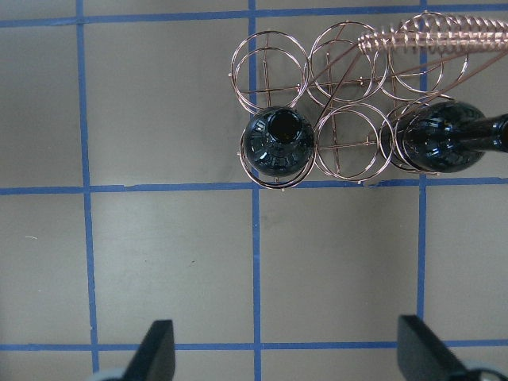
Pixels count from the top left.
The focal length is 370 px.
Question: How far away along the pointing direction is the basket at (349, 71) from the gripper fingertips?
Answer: About 0.366 meters

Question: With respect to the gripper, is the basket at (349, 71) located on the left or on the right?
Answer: Right

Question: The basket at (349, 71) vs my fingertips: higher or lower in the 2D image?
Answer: Higher

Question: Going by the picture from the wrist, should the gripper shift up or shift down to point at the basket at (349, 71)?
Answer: Up

